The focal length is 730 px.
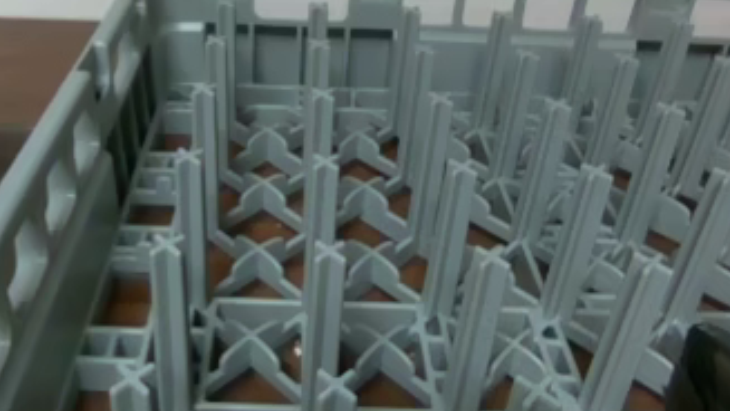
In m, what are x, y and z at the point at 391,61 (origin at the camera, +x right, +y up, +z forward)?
(0.016, 0.089, 0.440)

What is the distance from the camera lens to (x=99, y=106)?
1.026ft

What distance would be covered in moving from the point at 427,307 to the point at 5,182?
0.174 metres

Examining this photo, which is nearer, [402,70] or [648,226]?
[648,226]

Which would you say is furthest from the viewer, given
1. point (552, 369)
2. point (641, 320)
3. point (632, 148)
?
point (632, 148)

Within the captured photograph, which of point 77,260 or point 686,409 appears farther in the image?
point 77,260

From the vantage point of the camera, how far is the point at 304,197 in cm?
36.5

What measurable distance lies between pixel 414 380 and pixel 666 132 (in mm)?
163

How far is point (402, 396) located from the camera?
0.937ft

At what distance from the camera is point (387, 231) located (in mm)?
353

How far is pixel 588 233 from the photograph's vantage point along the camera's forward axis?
0.301 metres

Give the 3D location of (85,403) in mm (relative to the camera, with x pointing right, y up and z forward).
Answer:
(-106, -74, 273)

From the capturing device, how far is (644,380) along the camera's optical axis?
0.993 ft

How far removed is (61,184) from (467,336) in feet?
0.524

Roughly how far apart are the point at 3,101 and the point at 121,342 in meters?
0.254

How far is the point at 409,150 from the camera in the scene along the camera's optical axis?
0.395m

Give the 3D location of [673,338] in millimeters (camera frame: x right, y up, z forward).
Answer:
(126, -54, 317)

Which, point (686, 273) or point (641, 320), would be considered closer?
point (641, 320)

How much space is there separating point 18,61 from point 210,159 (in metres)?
0.266

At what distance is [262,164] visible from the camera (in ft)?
1.308

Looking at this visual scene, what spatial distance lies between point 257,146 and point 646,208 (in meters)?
0.199

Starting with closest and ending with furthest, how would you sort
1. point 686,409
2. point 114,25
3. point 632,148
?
point 686,409 → point 114,25 → point 632,148

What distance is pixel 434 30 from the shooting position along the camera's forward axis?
0.435m
